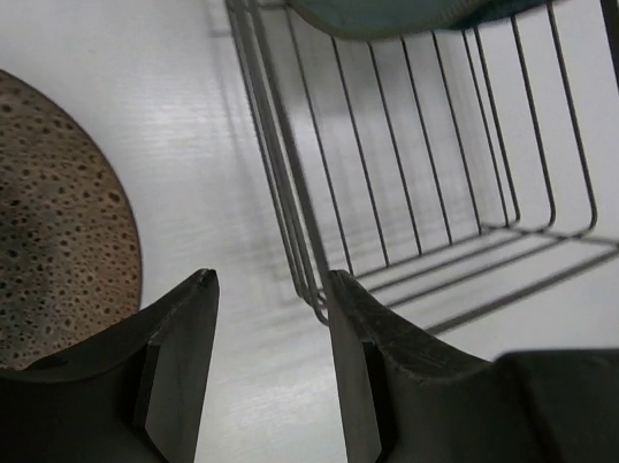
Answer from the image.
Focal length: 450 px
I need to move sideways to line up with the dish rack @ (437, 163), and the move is 13 cm right.
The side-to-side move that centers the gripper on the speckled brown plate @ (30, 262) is 14 cm left.
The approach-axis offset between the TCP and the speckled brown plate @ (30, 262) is 6 cm.
